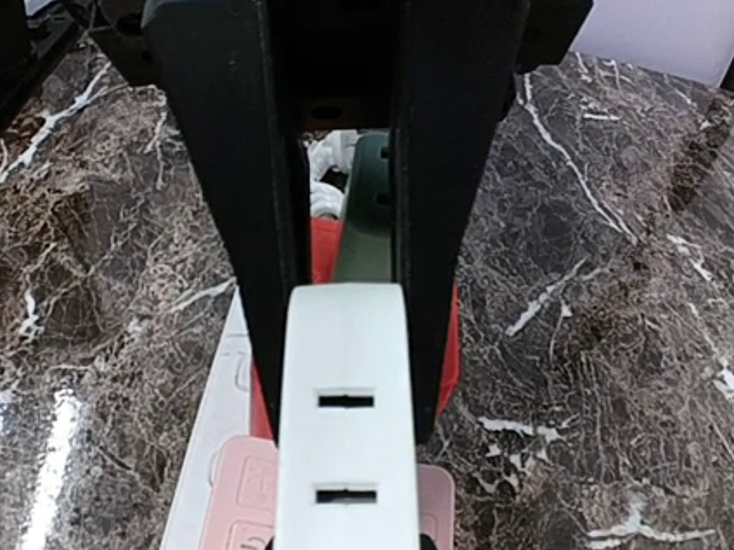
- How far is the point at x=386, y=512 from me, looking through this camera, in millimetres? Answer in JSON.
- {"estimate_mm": 63}
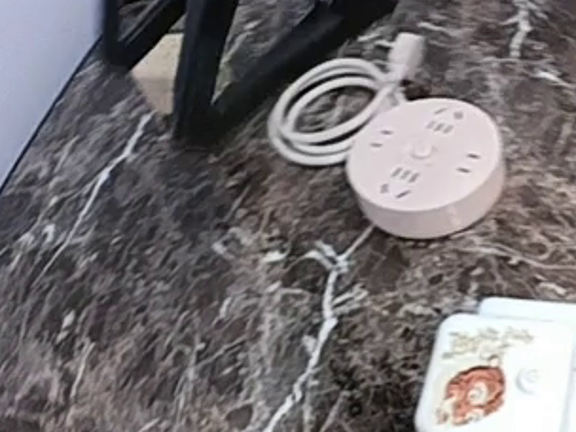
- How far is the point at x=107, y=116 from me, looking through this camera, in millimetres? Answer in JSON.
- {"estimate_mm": 624}
